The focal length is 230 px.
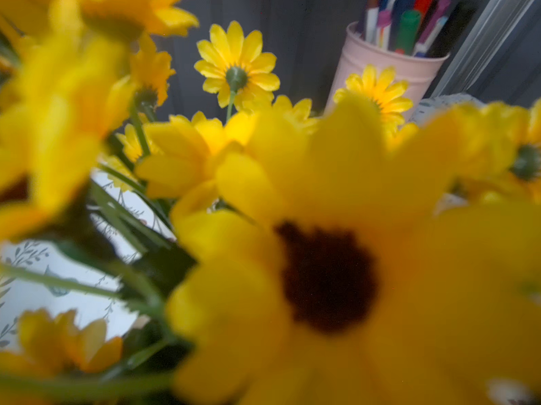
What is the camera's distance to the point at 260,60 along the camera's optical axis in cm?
19.0

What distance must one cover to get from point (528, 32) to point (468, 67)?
8.5 centimetres

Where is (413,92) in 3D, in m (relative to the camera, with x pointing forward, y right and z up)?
(0.205, 0.131, 0.094)

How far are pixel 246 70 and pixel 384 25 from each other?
0.130 metres

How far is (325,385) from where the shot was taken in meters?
0.057

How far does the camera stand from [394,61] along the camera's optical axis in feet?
0.632

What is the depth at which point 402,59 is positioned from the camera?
0.620 ft

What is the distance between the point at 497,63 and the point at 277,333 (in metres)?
0.657

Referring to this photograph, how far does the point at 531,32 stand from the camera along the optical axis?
0.394 metres

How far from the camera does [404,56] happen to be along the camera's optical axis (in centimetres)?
18.8

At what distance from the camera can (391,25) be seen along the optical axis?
0.655 ft

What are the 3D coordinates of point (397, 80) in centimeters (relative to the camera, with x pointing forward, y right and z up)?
(19.9, 11.3, 10.1)

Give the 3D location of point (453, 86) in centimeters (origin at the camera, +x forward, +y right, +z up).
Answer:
(49.1, 40.1, 23.7)

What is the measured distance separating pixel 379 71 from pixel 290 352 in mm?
226

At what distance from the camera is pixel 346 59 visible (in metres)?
0.231

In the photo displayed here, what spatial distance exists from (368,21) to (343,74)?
0.046 m

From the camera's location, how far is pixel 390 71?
0.641 feet

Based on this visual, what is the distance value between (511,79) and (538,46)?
2.08 inches
